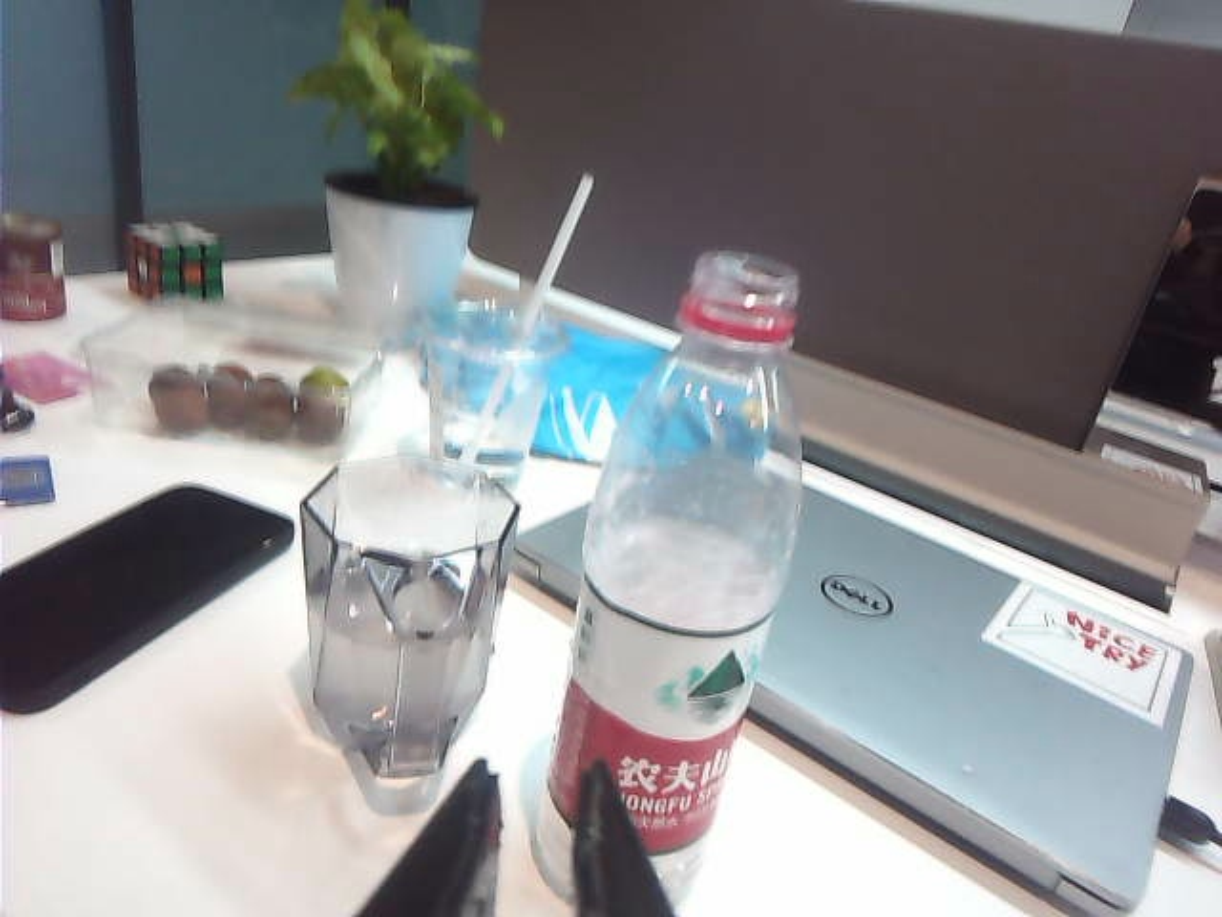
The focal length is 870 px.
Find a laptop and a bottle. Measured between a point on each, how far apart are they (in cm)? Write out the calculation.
Laptop: at (990, 698), depth ≈ 41.7 cm
Bottle: at (694, 514), depth ≈ 23.5 cm
Gap across the image ≈ 18.6 cm
Depth gap = 41.7 − 23.5 = 18.2 cm
Distance = √(gap across the image² + depth gap²) = √(18.6² + 18.2²) = 26.0 cm
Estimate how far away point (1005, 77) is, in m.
0.655
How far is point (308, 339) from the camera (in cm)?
71.7
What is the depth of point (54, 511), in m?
0.461
